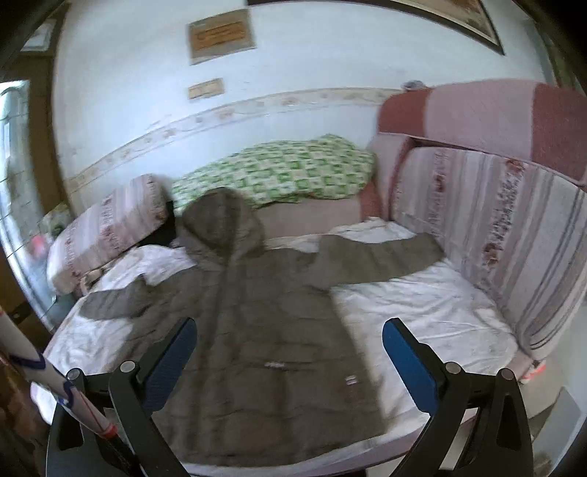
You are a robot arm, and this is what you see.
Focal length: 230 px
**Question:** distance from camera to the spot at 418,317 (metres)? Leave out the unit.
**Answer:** 0.408

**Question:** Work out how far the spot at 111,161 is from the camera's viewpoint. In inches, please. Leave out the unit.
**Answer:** 35.4

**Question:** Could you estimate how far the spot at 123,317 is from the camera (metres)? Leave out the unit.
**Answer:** 0.533

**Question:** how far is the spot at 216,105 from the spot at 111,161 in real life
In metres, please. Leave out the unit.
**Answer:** 0.686

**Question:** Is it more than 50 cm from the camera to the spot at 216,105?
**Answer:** Yes.

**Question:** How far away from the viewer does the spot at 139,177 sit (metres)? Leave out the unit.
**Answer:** 0.870

